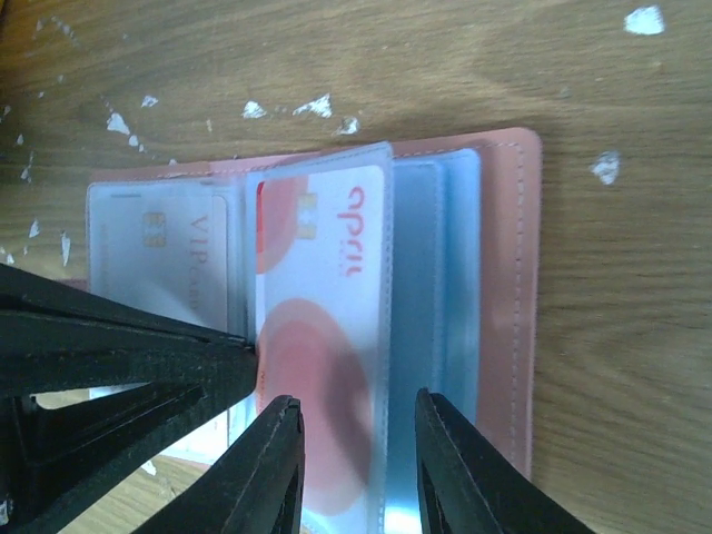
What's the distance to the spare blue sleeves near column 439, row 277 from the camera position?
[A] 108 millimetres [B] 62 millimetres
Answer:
[A]
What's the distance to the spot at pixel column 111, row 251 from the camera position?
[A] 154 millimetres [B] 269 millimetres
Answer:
[A]
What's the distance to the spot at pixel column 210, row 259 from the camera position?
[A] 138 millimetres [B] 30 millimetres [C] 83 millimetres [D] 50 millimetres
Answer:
[A]
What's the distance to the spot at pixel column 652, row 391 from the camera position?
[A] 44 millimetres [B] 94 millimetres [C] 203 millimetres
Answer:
[B]
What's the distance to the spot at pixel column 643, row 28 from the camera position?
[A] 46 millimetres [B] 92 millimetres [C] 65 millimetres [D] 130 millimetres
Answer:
[B]
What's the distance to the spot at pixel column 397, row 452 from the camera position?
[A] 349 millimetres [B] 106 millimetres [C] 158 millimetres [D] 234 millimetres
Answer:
[B]
